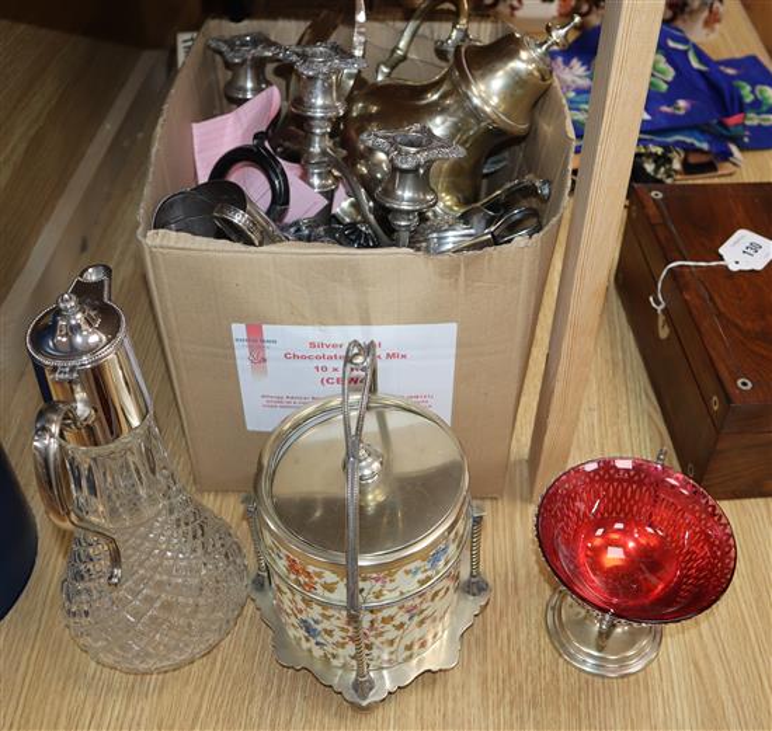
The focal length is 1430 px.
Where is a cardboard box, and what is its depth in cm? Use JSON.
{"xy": [341, 282], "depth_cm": 90.1}
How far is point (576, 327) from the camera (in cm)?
94.7
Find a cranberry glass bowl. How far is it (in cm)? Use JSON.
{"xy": [636, 540], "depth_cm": 96.9}
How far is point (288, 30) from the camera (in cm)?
118.2
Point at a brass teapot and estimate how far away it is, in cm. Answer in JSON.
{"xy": [456, 111], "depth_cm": 104.0}
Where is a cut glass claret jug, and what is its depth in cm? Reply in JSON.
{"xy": [122, 498], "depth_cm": 88.5}
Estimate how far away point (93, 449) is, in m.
0.846
